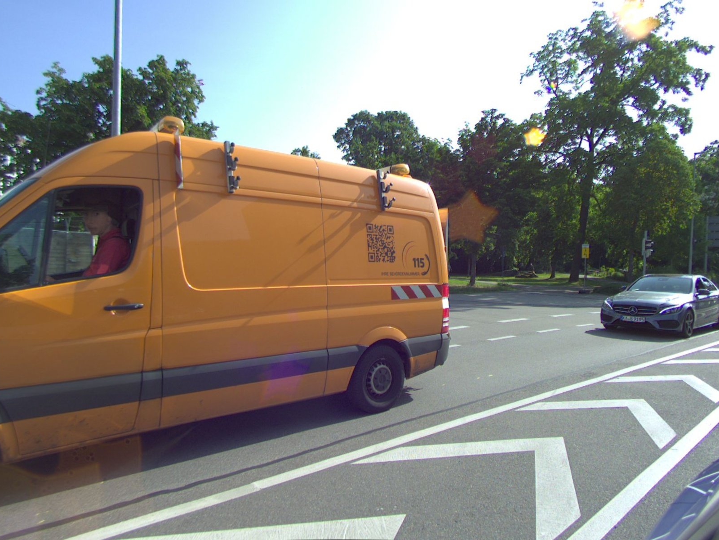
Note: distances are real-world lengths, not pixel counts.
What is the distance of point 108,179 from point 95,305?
2.90 feet

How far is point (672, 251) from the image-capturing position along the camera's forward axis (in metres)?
33.5

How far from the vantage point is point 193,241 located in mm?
3524

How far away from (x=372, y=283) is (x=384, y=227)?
0.62 meters

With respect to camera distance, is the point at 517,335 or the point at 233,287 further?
the point at 517,335

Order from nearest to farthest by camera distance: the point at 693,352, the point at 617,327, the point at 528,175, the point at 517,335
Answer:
the point at 693,352
the point at 517,335
the point at 617,327
the point at 528,175

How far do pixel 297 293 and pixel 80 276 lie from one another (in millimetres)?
1733

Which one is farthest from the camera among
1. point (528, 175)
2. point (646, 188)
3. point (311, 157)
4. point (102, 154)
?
point (528, 175)

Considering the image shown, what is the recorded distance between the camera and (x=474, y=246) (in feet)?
103

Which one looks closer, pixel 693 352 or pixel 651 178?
pixel 693 352

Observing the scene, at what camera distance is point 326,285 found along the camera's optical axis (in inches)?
169

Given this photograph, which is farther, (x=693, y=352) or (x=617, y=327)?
(x=617, y=327)

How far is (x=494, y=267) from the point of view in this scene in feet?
254

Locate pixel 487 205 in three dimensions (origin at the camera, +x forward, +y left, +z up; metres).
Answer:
(28.99, -8.18, 3.97)

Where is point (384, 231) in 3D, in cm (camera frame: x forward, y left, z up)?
(484, -27, 40)

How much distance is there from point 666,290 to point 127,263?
12.0m

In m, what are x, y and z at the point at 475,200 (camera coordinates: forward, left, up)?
(28.24, -7.27, 4.21)

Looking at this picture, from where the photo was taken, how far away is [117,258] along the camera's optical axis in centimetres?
341

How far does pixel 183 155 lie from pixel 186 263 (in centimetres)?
87

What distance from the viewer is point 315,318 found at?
4.19 meters

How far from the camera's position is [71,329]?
2.93m

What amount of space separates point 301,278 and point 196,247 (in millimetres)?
1008

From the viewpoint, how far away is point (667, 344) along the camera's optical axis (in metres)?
9.14
